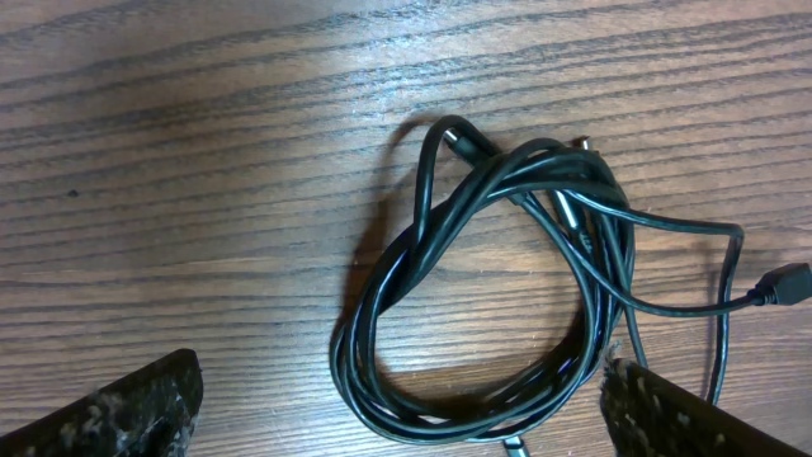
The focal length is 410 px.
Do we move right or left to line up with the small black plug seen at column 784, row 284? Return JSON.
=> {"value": "right"}
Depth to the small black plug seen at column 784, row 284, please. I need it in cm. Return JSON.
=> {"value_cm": 18.8}
